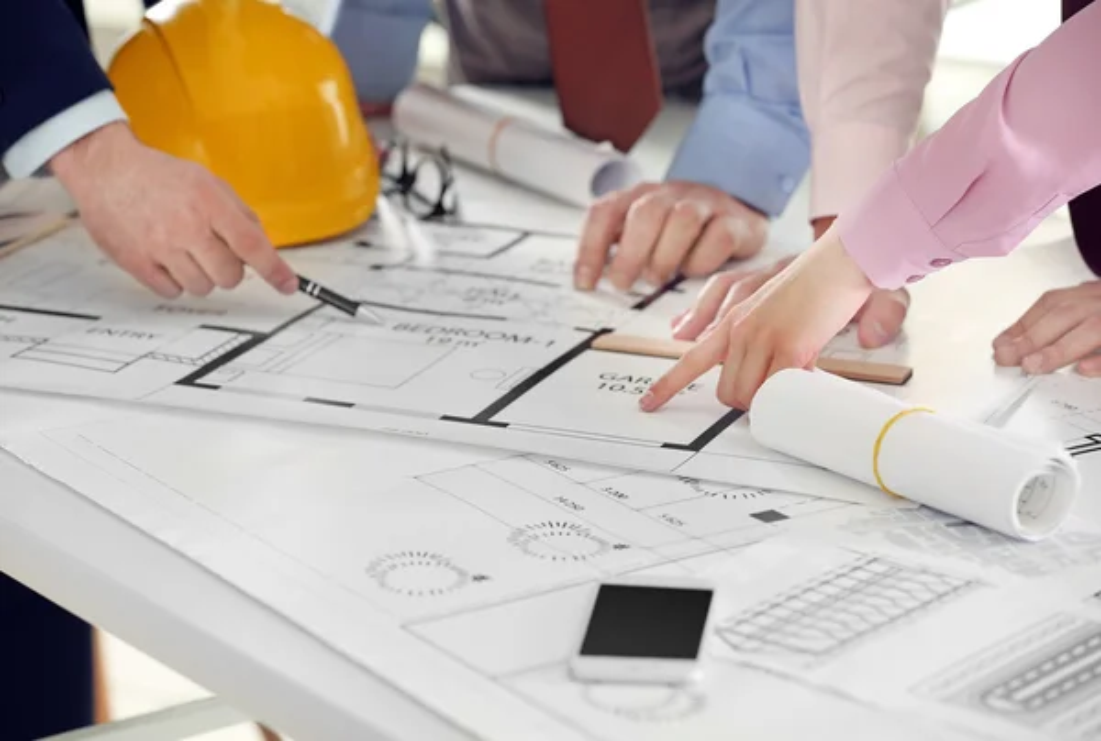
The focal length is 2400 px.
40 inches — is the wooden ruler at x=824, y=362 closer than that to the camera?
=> Nope
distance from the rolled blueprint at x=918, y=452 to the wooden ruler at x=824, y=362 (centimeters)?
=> 27.5
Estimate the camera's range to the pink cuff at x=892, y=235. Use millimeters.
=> 1737
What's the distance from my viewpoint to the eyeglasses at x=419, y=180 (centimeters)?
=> 247.6
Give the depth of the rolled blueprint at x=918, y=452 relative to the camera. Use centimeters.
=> 159.9
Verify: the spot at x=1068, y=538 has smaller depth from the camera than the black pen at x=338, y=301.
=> Yep
